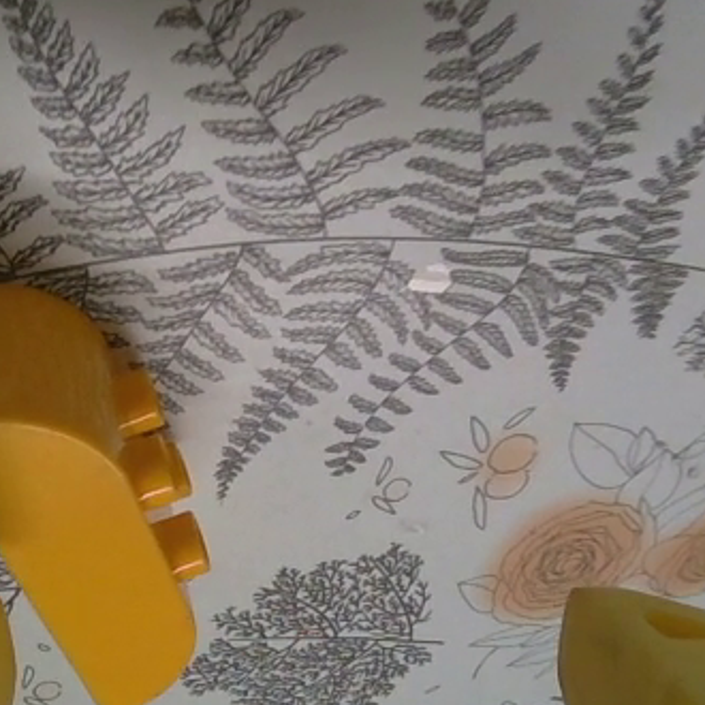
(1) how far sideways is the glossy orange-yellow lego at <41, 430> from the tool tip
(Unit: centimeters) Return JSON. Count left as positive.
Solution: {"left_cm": 2.8}
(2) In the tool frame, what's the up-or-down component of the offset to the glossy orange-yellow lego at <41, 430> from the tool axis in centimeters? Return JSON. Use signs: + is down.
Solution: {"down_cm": -1.9}
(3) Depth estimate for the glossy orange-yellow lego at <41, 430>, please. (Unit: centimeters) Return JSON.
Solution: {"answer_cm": 9.7}
